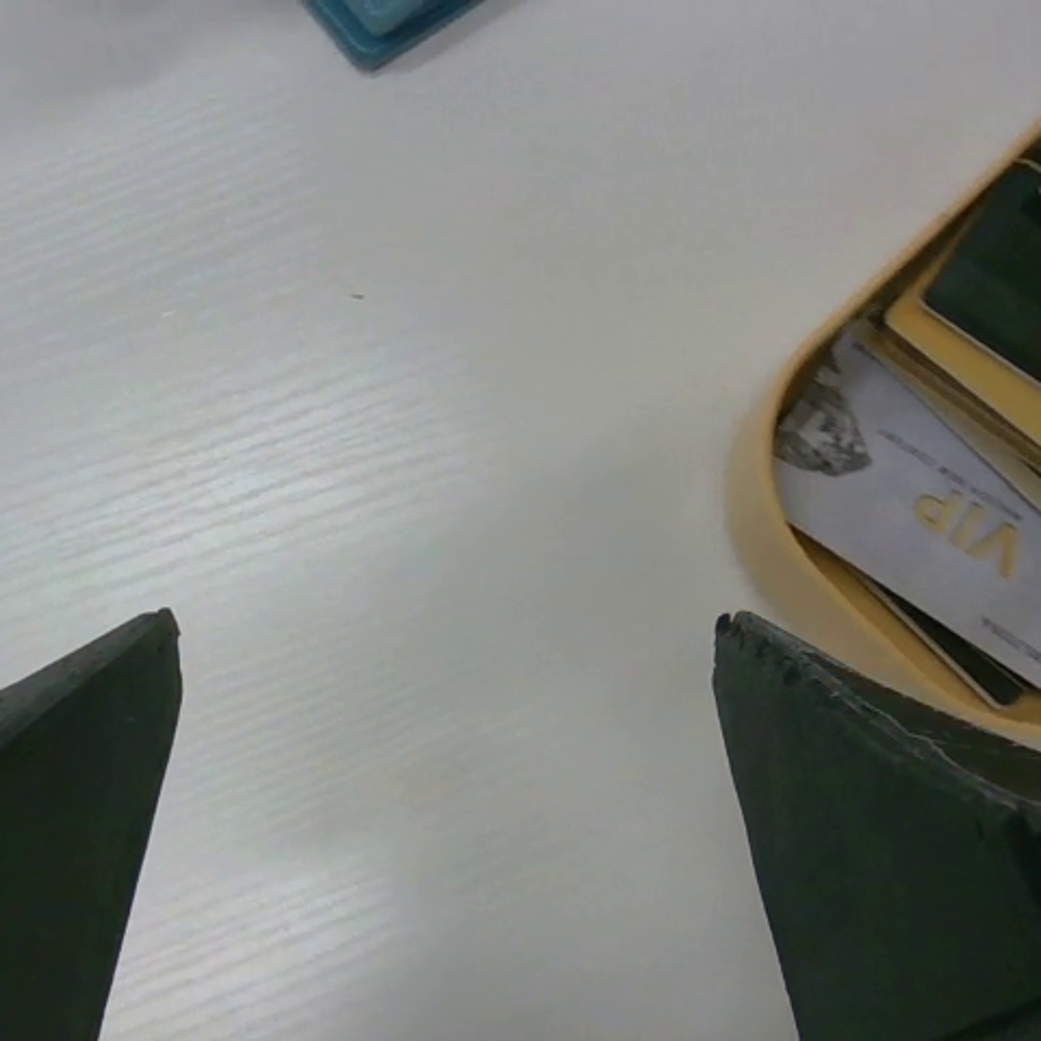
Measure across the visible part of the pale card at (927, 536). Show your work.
Actual size ~ 3.9 cm
Opposite edges: (879, 583), (995, 472)
Size in pixels = sqrt((995 - 879)**2 + (583 - 472)**2) = 161 px
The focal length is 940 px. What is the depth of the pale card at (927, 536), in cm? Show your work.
Distance = focal length * actual size / size in pixels = 940 * 3.9 / 161 = 22.8 cm
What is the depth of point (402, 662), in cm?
23.3
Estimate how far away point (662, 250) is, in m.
0.25
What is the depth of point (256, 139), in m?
0.27
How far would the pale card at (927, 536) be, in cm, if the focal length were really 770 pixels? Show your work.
Distance = focal length * actual size / size in pixels = 770 * 3.9 / 161 = 18.7 cm
